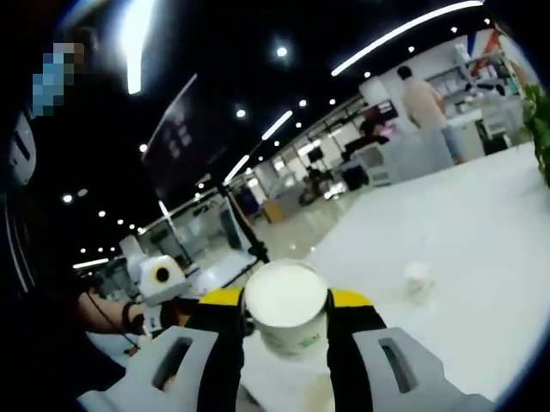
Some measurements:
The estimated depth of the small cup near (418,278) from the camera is 24.6 cm.
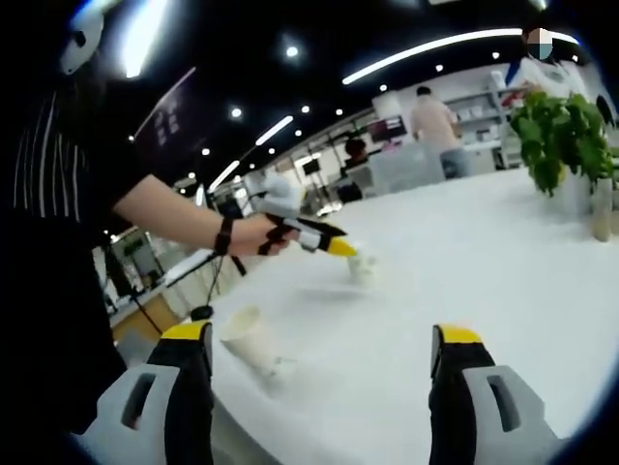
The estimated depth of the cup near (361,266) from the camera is 39.3 cm.
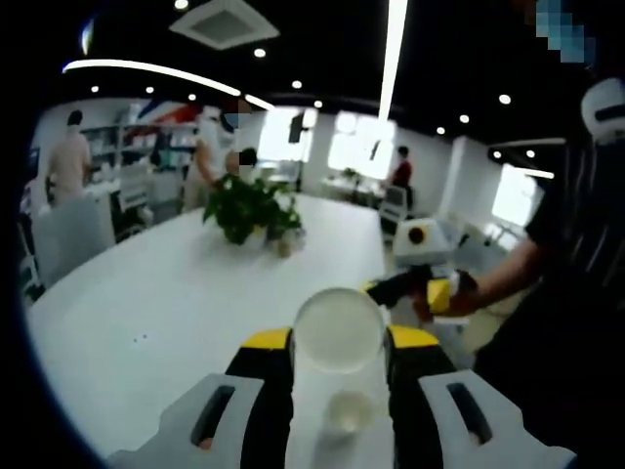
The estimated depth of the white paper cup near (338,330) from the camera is 10.9 cm.
